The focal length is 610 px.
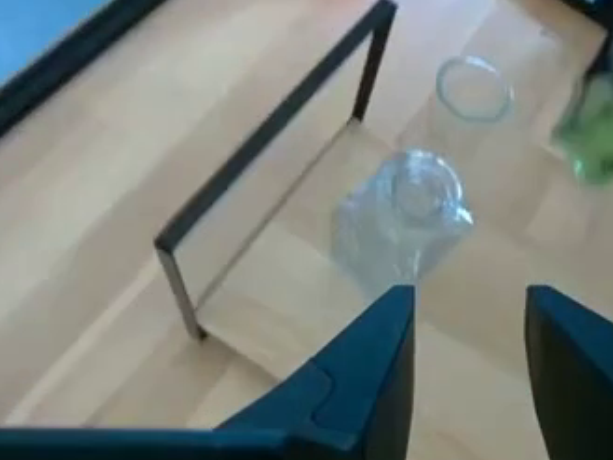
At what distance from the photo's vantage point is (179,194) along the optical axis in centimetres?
49.2

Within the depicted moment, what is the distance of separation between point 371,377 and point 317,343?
348 millimetres

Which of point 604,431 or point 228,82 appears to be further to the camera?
point 228,82

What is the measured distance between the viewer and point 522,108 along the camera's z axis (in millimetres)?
554

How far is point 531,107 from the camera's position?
556 millimetres

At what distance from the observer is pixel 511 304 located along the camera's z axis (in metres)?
0.43

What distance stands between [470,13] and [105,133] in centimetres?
36.5

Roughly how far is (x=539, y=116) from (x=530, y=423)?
0.30 metres

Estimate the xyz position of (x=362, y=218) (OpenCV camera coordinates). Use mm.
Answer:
(32, -6, 342)

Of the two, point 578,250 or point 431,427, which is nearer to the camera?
point 431,427

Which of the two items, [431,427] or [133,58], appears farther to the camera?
[133,58]

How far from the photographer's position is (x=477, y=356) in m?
0.42

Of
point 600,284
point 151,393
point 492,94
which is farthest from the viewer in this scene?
point 600,284

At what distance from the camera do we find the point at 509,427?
399 mm

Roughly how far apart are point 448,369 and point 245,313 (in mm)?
143

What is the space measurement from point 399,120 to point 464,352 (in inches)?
8.76

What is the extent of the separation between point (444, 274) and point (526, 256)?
7.0 cm

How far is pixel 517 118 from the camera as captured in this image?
54.9 cm

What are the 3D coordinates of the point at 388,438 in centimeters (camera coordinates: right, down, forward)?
(1.0, 2.5, 7.2)

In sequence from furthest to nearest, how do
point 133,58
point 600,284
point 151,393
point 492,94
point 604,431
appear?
point 133,58 > point 600,284 > point 151,393 > point 492,94 > point 604,431

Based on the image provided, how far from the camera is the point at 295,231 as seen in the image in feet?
1.45

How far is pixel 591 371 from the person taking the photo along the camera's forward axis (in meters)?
0.07

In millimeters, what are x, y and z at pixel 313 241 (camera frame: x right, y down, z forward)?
(7, 8, 440)
